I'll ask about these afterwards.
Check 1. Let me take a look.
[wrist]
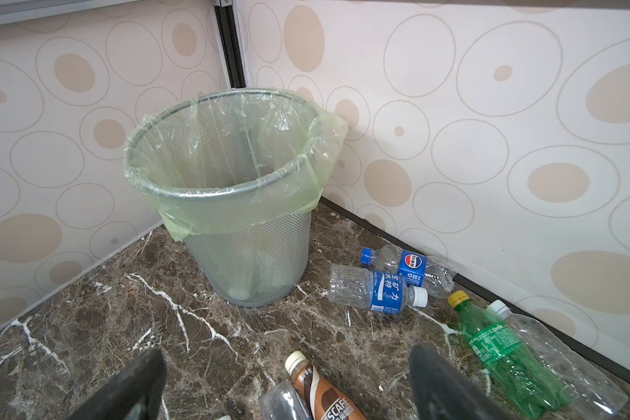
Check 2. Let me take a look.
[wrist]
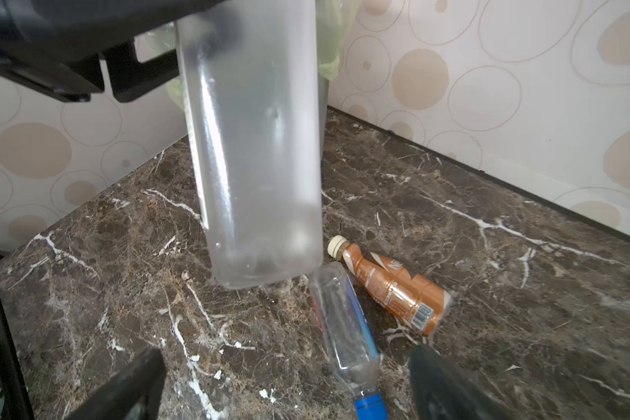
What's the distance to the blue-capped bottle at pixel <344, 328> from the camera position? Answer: approximately 28.6 cm
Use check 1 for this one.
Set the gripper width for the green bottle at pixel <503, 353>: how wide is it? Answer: approximately 5.9 cm
